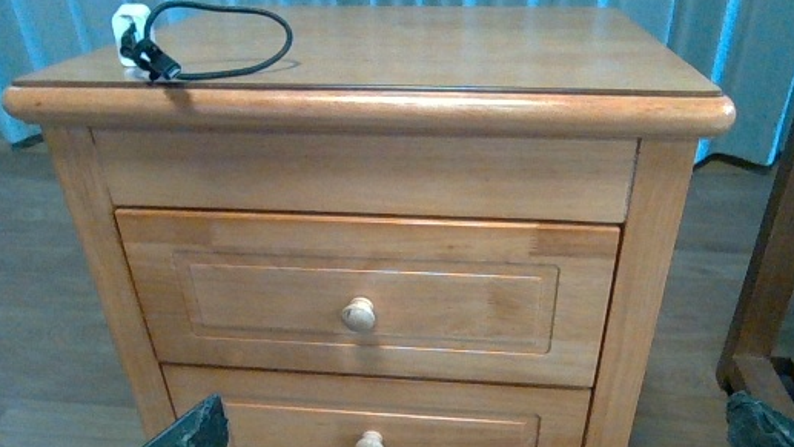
If the hand keeps moving straight where it points, how far until the fingertips are level with the charger at (134,29)?
[1] 83.4 cm [2] 35.7 cm [3] 54.5 cm

[2] 35.7 cm

Relative to the gripper, is the drawer at (263,298) on the left?
[1] No [2] Yes

[2] Yes

how far away is the drawer at (263,298) from the camera in this shot
[1] 111.4 cm [2] 167.9 cm [3] 73.9 cm [4] 49.0 cm

[4] 49.0 cm

Left or right of the claw is the charger at (134,29)?
[1] right [2] left

[2] left

